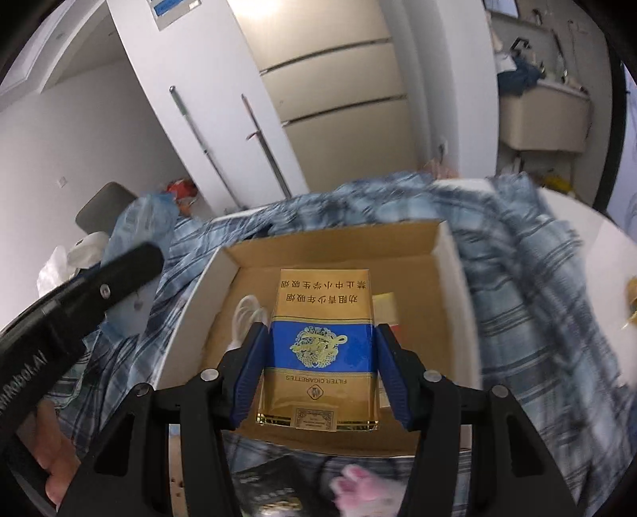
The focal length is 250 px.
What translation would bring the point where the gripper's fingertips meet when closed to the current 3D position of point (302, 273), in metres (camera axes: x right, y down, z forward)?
(-0.009, -0.032, 0.003)

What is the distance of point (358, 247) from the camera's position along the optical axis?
23.5 cm

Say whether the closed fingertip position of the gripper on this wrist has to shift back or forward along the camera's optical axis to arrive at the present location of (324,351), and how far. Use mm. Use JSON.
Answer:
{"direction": "back", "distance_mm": 23}

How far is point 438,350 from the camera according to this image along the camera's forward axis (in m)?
0.163

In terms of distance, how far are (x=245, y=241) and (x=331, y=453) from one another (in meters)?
0.219

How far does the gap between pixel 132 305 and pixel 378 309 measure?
161mm

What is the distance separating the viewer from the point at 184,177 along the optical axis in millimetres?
2862

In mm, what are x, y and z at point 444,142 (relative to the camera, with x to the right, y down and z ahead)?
(702, -683, 1106)

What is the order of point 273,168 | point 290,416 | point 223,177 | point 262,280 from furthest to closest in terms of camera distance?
point 223,177
point 273,168
point 262,280
point 290,416

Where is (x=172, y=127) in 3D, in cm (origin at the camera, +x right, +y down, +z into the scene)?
(-100.2, -95.4, 127.0)

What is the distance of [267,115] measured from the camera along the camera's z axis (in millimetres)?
1261

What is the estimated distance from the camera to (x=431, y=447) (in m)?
0.043

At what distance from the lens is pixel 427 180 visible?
308 mm

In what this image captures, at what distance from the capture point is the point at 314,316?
0.382 ft

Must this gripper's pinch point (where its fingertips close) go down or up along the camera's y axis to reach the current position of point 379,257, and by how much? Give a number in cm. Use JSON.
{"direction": "up", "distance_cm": 4.5}

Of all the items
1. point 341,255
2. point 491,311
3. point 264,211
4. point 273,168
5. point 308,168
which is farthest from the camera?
point 273,168

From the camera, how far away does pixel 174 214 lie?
0.114 metres

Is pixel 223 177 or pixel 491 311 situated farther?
pixel 223 177

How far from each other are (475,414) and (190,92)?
5.806 ft

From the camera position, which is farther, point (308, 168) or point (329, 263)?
point (308, 168)

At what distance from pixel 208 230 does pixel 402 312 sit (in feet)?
1.066

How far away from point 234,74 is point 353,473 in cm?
164.0

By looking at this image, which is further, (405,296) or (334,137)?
(334,137)

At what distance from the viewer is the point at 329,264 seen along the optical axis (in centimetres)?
25.3

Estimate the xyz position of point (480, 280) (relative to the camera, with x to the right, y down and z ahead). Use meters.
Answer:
(0.147, 0.013, 0.186)

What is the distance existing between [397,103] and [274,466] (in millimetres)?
1060

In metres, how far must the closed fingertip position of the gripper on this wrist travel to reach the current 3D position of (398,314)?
0.093
